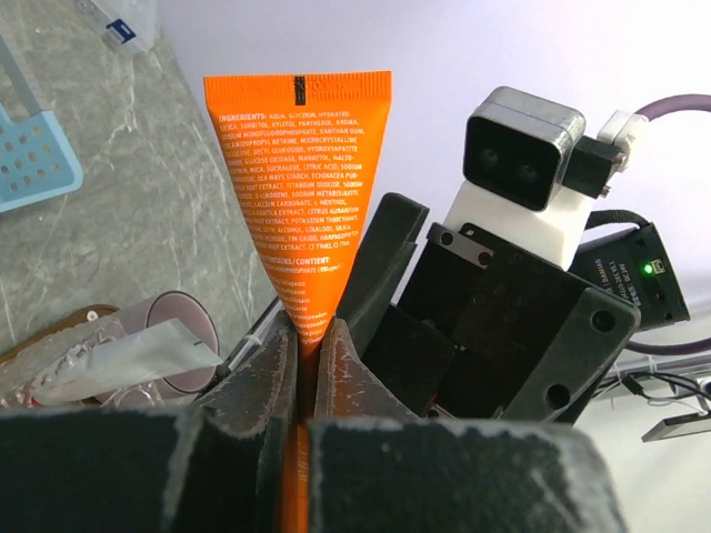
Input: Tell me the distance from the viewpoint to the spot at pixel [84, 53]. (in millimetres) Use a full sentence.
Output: The spot at pixel [84, 53] lies at roughly 551 millimetres from the camera.
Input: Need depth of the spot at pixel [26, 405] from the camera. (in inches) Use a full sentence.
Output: The depth of the spot at pixel [26, 405] is 10.4 inches.
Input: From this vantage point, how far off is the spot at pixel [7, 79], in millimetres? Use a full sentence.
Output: The spot at pixel [7, 79] has a depth from the camera of 440 millimetres.
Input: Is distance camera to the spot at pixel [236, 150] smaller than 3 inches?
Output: no
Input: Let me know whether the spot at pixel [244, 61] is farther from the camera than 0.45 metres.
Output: yes
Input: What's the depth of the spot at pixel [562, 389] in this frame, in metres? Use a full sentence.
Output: Looking through the camera, the spot at pixel [562, 389] is about 0.177 metres away.
